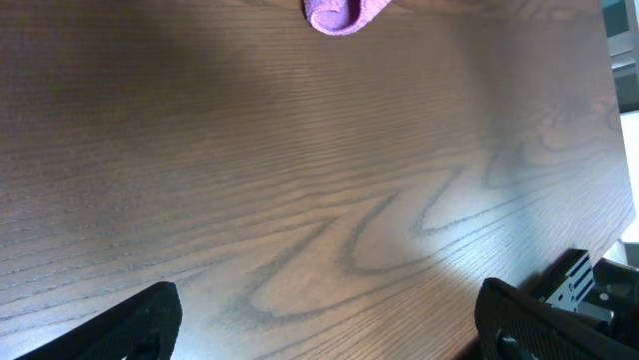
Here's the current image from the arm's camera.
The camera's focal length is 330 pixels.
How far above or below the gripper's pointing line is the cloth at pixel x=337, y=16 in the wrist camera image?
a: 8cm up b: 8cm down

a

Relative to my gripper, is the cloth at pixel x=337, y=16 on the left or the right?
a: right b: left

a

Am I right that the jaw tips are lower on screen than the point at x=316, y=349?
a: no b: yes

a

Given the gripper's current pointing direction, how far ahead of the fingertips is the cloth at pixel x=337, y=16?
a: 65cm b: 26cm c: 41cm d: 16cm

b

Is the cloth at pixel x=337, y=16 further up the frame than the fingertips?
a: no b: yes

b

